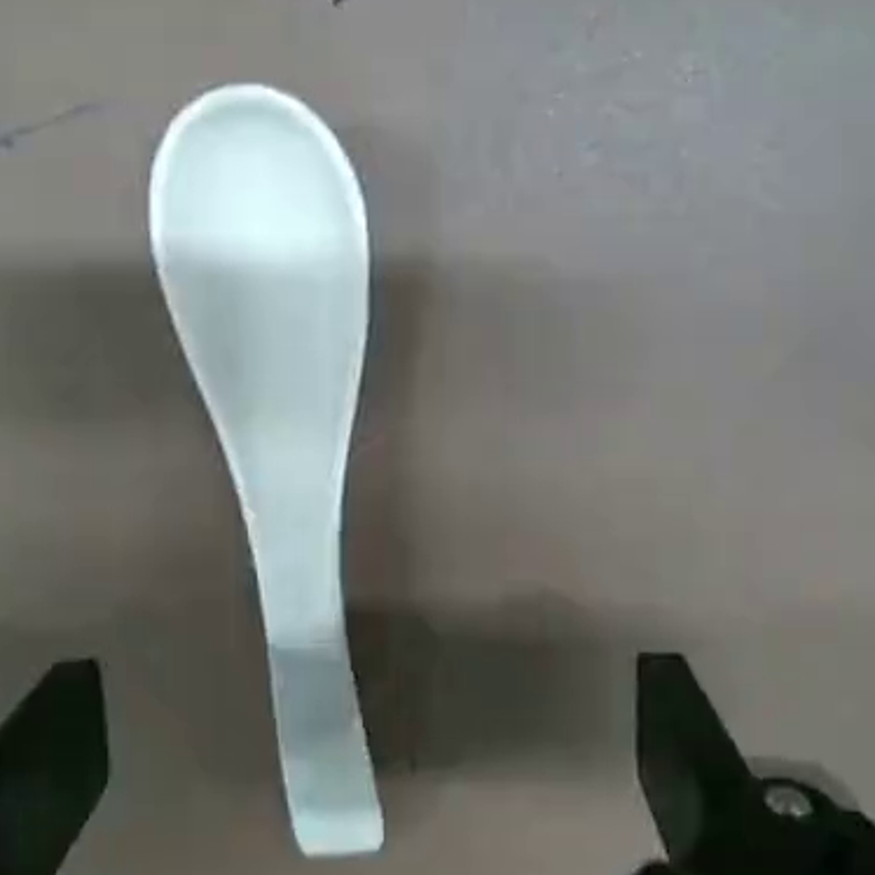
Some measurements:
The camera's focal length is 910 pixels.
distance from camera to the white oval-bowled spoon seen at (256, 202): 14.9 cm
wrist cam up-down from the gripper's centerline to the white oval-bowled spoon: up 7.9 cm
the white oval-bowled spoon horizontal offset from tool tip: left 2.0 cm
